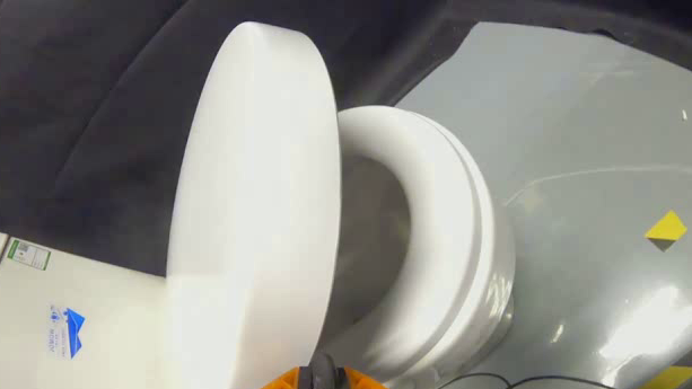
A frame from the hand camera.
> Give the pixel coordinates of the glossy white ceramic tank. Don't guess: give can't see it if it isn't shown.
(x=60, y=348)
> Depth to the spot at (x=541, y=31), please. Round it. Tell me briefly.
Roughly 93 cm from the viewpoint.
